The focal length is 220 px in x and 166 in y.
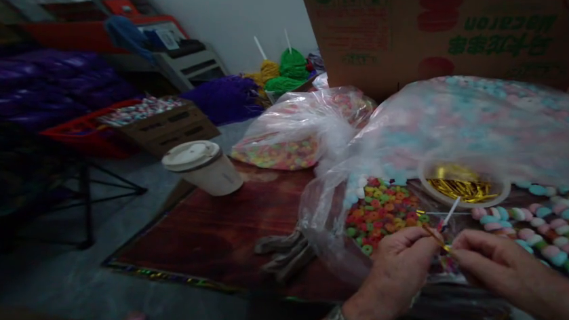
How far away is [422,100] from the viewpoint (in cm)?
41.5

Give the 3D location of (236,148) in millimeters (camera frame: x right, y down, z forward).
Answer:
(-113, -42, 652)

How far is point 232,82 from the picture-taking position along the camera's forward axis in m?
2.126

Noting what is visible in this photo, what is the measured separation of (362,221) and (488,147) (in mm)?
336

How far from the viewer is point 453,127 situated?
1.280 feet

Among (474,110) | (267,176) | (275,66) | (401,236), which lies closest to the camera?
(401,236)

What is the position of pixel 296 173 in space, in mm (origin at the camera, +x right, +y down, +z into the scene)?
(30, 43, 558)

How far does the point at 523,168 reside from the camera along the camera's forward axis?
12.04 inches

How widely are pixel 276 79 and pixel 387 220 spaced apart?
73.92 inches

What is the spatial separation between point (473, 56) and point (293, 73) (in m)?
1.588

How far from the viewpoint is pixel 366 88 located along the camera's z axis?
0.639 m

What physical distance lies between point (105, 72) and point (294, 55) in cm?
132.7

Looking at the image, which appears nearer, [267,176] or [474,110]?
[474,110]

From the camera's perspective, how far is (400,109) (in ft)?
1.428

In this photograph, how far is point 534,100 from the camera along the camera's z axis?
296 mm

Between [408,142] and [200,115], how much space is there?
1693 millimetres

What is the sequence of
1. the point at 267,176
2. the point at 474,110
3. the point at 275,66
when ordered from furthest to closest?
the point at 275,66 → the point at 267,176 → the point at 474,110

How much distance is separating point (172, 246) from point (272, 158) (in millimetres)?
259

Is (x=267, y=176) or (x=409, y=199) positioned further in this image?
(x=267, y=176)

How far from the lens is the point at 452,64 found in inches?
16.81

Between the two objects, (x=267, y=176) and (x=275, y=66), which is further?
(x=275, y=66)

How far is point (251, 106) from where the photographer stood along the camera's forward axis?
2.191m

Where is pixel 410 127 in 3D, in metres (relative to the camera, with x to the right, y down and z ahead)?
(0.270, -0.091, 0.428)
